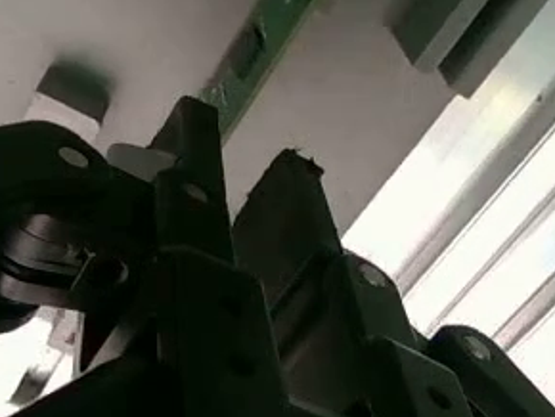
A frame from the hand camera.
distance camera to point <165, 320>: 3.4 in
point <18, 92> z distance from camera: 7.2 in
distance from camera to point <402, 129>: 7.7 in
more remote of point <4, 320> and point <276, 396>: point <4, 320>
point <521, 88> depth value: 7.8 in
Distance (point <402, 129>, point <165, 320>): 4.8 in
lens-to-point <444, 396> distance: 3.8 in
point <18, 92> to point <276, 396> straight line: 5.1 in
